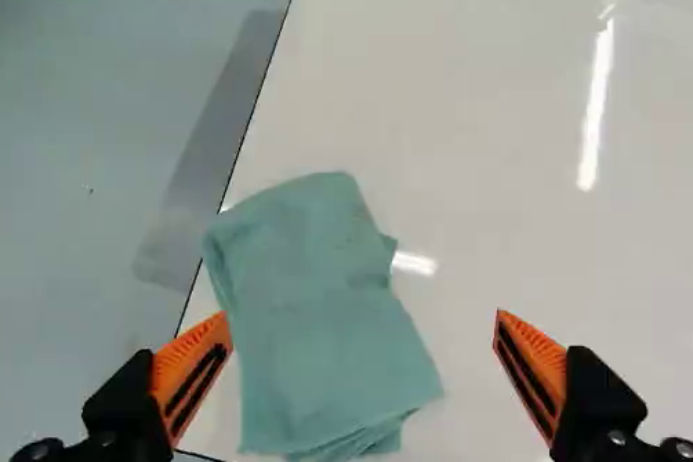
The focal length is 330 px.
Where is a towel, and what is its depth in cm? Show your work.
Location: (319, 328)
Opposite edges: (278, 185), (351, 458)
Size in the image = sqrt((351 - 278)**2 + (458 - 185)**2) = 283 px
True size ~ 23.2 cm
Distance from the camera = focal length * true size / size in the image = 330 * 23.2 / 283 = 27.1 cm
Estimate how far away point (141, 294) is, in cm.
104.2
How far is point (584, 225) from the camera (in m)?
0.322
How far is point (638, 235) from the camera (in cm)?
32.0
